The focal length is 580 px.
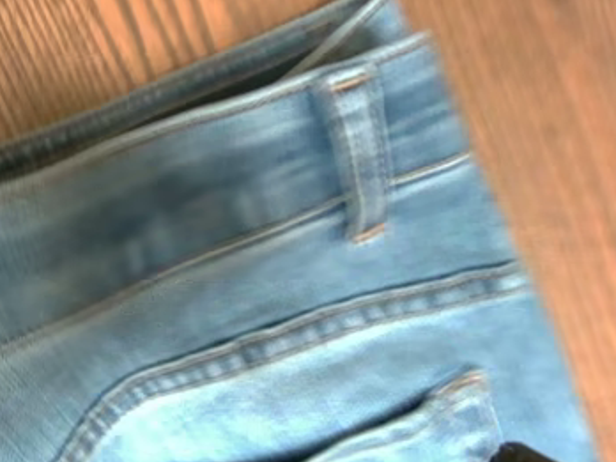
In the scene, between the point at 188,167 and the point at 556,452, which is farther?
the point at 556,452

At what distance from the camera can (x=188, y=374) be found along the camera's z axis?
0.626 ft

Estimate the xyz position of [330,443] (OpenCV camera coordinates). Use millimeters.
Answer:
(8, 79, 213)

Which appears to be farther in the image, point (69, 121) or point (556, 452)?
point (556, 452)

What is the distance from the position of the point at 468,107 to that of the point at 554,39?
0.043m

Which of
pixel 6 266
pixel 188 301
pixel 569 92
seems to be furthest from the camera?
pixel 569 92

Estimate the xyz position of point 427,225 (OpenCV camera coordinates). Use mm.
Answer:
(42, -2, 219)

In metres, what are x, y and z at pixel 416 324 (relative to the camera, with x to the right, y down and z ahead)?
(0.039, 0.035, 0.221)

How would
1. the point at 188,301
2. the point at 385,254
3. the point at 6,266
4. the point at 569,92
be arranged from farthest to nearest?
the point at 569,92 > the point at 385,254 > the point at 188,301 > the point at 6,266

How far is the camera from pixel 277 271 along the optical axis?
200 mm

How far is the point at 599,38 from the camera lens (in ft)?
0.779

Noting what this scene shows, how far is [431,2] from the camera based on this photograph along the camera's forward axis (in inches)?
8.32

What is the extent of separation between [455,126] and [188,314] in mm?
117

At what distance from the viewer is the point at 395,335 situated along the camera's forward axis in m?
0.218

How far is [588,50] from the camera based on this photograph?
23.6 cm

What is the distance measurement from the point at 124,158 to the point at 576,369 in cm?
19.7

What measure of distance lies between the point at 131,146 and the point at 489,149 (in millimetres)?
130

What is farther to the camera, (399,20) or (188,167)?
(399,20)

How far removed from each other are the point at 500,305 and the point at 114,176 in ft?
0.500

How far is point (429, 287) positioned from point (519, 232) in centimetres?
4.2

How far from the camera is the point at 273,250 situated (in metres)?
0.199

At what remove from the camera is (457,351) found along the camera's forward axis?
8.98 inches

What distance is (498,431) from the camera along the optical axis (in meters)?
0.238
